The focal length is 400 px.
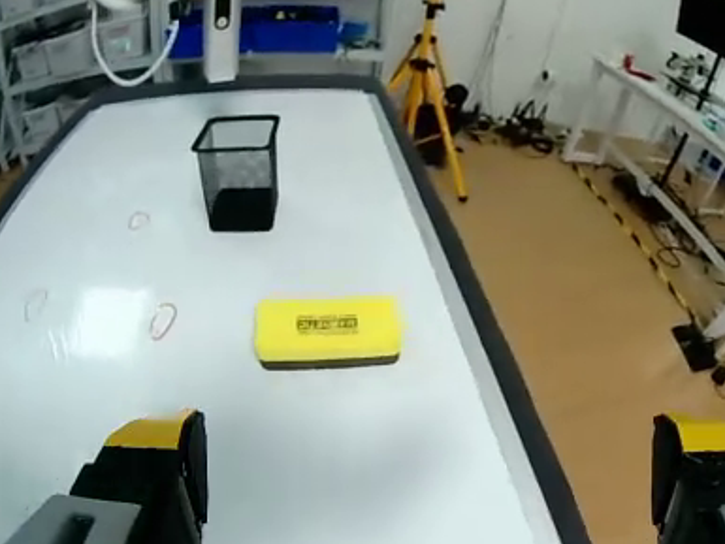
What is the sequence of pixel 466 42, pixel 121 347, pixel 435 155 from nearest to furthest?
pixel 121 347
pixel 435 155
pixel 466 42

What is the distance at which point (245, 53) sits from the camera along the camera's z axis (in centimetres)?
167.4

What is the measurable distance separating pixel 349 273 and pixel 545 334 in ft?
3.865

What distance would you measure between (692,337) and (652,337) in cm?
24.8

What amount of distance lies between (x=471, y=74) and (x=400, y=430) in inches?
104.45

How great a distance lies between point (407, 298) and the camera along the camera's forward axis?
0.353 m

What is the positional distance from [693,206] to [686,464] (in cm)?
317.5

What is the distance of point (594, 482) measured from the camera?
2.975 feet

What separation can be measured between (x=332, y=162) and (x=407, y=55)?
193.8 cm

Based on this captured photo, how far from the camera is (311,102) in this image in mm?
658

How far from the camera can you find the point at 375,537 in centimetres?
21.0

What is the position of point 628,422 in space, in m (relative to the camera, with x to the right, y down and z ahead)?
(0.859, 0.528, 1.042)

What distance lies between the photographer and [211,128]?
37.1cm

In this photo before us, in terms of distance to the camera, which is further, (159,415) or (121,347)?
(121,347)

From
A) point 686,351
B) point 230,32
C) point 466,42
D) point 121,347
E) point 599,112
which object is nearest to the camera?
point 121,347

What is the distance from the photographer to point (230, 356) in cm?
29.8

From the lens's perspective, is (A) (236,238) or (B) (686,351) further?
(B) (686,351)

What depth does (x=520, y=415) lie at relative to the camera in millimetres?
280

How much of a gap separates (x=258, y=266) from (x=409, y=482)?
0.232 meters

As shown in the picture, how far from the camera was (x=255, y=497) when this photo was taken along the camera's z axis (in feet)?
0.732

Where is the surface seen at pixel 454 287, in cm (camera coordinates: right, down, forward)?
(8.6, 1.4, 36.4)

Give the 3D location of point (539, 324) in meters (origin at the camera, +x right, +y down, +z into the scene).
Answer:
(0.642, 0.201, 1.345)

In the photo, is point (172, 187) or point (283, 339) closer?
point (283, 339)
